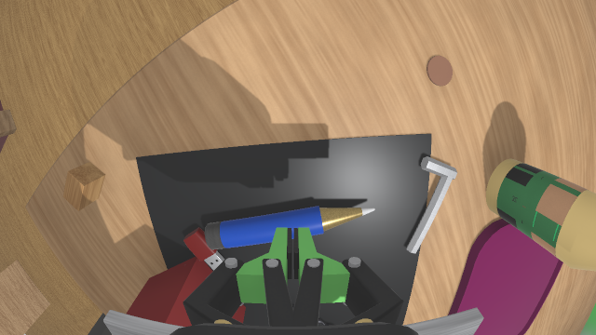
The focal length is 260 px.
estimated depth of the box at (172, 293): 14 centimeters
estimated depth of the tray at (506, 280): 21 centimeters
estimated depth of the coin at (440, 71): 15 centimeters
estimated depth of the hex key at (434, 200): 17 centimeters
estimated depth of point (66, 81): 87 centimeters
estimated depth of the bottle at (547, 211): 11 centimeters
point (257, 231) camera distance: 15 centimeters
